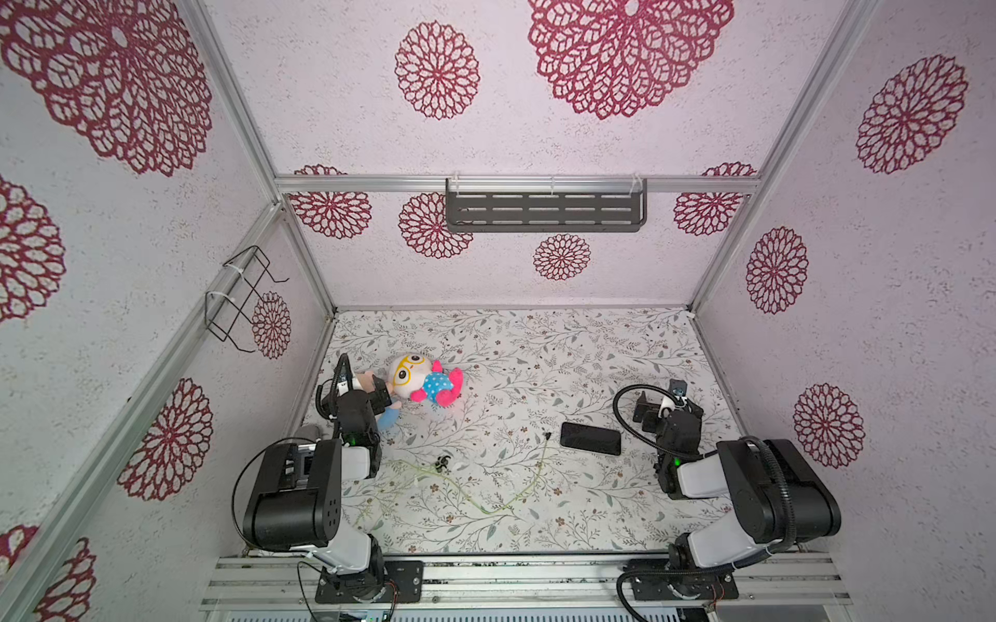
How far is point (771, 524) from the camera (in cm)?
45.3
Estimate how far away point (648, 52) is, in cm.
76.0
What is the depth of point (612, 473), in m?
0.901
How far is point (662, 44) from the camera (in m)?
0.750
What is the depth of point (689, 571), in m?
0.662
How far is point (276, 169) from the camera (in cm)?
93.1
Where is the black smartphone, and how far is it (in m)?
(570, 432), 0.966 m
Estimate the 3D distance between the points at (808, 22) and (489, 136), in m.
0.635
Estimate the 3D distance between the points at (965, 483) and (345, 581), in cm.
96.4
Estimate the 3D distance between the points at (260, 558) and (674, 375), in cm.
108.4
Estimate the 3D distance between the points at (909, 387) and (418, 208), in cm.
105.5
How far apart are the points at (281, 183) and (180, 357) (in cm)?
50.5
